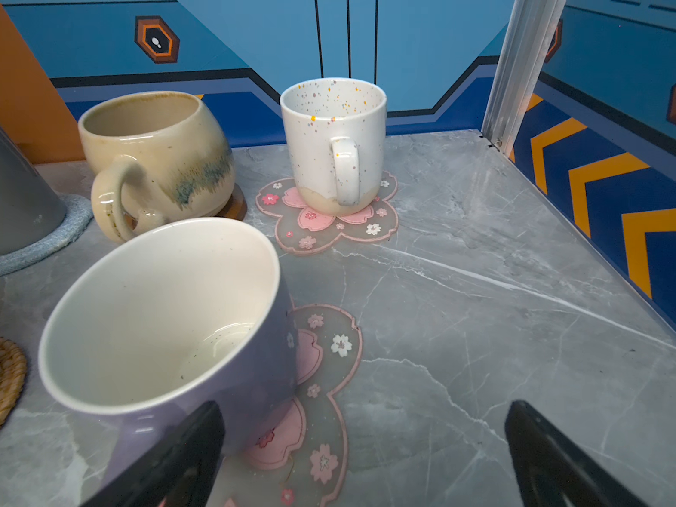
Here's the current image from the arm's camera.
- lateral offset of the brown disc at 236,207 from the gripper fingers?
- left: 0.127 meters
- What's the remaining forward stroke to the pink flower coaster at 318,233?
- 0.189 meters
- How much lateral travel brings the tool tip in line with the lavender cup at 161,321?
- left: 0.116 meters
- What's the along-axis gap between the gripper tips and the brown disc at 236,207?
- 0.208 meters
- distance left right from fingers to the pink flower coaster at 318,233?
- left: 0.046 meters
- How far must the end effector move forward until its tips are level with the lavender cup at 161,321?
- 0.066 meters
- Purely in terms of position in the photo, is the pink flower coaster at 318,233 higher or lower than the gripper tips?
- higher
